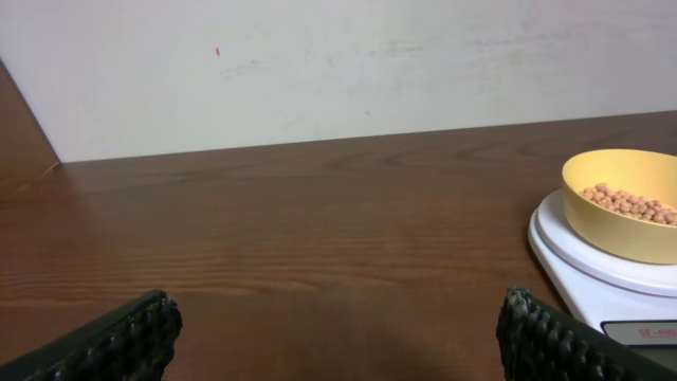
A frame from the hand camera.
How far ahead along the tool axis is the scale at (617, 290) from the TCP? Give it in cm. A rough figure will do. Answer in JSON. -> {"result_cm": 13}
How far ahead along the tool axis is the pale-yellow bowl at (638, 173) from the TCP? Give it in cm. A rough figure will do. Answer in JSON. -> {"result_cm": 22}
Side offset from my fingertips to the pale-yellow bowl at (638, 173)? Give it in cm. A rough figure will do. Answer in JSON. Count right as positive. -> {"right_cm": 27}
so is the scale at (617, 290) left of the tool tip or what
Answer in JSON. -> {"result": false}
